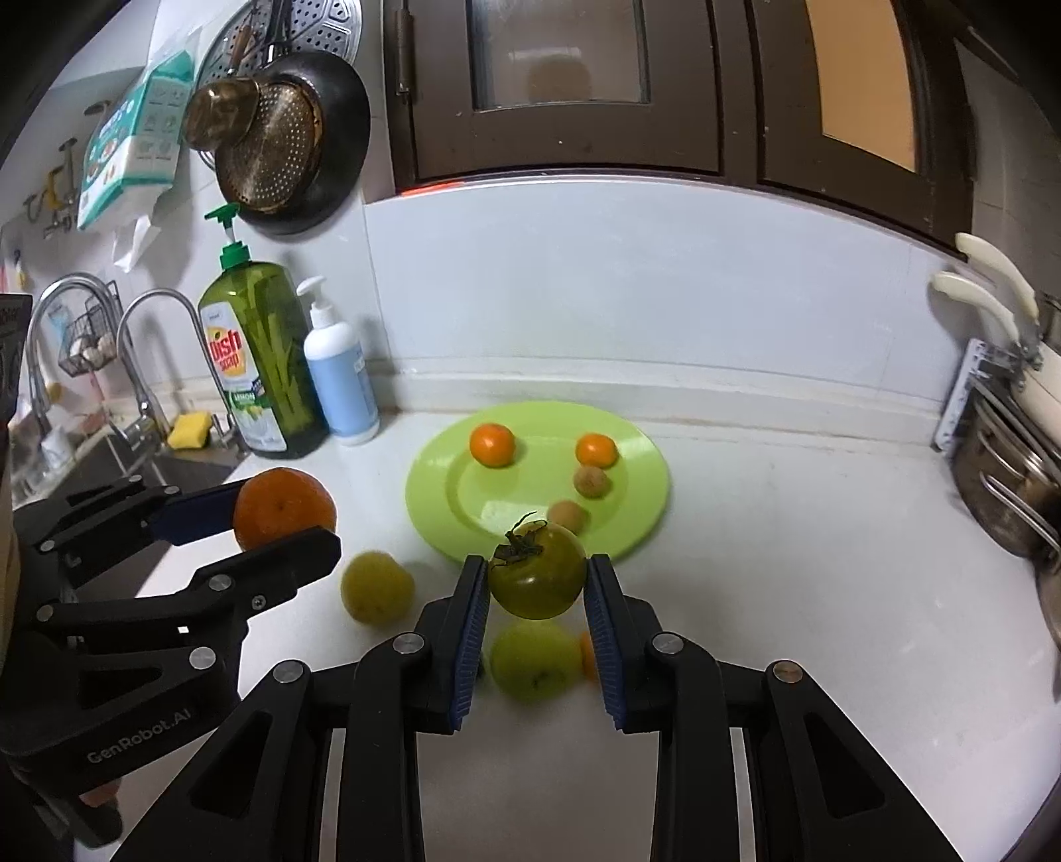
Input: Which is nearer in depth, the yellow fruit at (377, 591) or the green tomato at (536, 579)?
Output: the green tomato
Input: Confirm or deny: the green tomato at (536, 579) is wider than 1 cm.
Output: yes
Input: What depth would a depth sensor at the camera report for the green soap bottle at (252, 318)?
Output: about 31.0 cm
